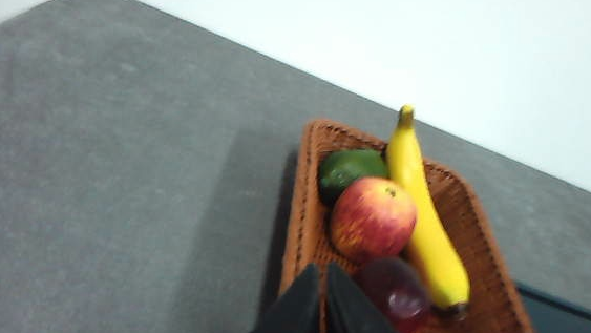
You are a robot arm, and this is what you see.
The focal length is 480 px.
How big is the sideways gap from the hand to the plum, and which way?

right: 4.7 centimetres

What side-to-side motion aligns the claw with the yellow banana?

right: 9.3 centimetres

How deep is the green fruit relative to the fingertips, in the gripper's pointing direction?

30.8 centimetres

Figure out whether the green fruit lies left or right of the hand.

right

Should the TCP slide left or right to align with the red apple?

right

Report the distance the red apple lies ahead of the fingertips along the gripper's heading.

23.7 centimetres

